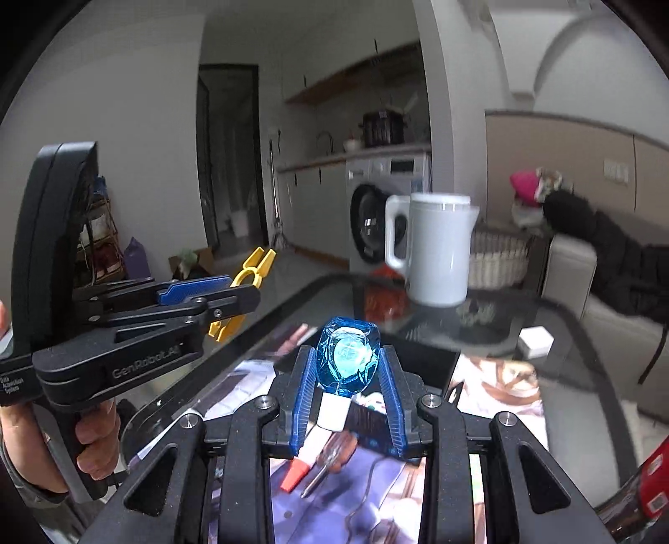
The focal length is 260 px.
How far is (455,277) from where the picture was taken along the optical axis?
0.499m

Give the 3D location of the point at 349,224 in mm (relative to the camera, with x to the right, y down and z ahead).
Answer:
(21, -479, 1821)

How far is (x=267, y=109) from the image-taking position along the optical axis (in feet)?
6.768

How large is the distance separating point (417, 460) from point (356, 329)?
17.4cm

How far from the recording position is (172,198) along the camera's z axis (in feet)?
4.391

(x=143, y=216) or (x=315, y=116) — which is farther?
(x=315, y=116)

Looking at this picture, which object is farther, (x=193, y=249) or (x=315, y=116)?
(x=315, y=116)

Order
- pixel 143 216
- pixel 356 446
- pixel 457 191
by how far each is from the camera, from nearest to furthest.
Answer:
pixel 356 446
pixel 457 191
pixel 143 216

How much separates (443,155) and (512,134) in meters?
0.623

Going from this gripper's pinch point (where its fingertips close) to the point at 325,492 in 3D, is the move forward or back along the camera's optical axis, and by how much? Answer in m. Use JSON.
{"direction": "forward", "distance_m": 0.055}

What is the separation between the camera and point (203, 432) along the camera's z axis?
0.209 ft

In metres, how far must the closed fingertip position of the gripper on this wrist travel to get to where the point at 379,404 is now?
0.178

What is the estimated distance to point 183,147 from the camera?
1264 mm

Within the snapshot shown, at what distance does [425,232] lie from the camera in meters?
0.483

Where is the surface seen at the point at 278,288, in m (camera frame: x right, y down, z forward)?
(-0.475, -0.012, 1.750)

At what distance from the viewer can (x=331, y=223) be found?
6.474 ft

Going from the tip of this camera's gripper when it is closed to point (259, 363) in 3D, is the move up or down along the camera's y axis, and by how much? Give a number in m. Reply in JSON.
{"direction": "down", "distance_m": 0.075}

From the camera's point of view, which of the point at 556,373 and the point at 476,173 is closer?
the point at 556,373

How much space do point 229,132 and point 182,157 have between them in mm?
1645

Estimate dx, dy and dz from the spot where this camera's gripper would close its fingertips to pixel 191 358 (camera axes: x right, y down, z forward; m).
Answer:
(-0.061, -0.010, -0.046)

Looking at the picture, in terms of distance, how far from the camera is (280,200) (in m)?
2.459

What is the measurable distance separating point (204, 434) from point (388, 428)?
0.174 m

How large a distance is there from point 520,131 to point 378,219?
3.611 feet

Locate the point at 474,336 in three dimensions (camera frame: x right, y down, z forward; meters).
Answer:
(0.222, 0.080, 0.401)

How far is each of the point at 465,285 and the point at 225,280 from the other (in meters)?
0.498

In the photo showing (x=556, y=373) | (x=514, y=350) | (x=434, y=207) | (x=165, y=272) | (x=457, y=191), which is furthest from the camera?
(x=165, y=272)

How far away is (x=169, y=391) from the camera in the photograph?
0.300m
